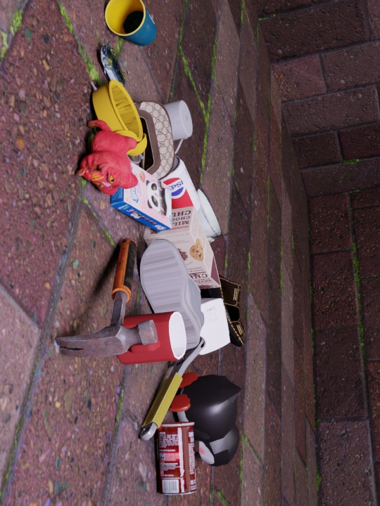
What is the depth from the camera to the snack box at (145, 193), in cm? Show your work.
Opposite edges: (112, 194), (171, 228)
Actual size across the line of sight: about 12.5 cm
Apparent size = sqrt((171 - 112)^2 + (228 - 194)^2) = 68 px
Focal length: about 650 px
Distance from the camera = focal length * actual size / apparent size = 650 * 12.5 / 68 = 119.5 cm
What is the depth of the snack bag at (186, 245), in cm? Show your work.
Opposite edges: (173, 209), (206, 288)
Actual size across the line of sight: about 17.7 cm
Apparent size = sqrt((206 - 173)^2 + (288 - 209)^2) = 86 px
Distance from the camera = focal length * actual size / apparent size = 650 * 17.7 / 86 = 133.8 cm
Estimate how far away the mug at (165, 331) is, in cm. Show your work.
Opposite edges: (118, 355), (183, 355)
Actual size across the line of sight: about 10.9 cm
Apparent size = 183 - 118 = 65 px
Distance from the camera = focal length * actual size / apparent size = 650 * 10.9 / 65 = 109.0 cm
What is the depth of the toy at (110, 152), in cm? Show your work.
Opposite edges: (104, 122), (105, 193)
Actual size across the line of sight: about 11.4 cm
Apparent size = sqrt((105 - 104)^2 + (193 - 122)^2) = 71 px
Distance from the camera = focal length * actual size / apparent size = 650 * 11.4 / 71 = 104.4 cm
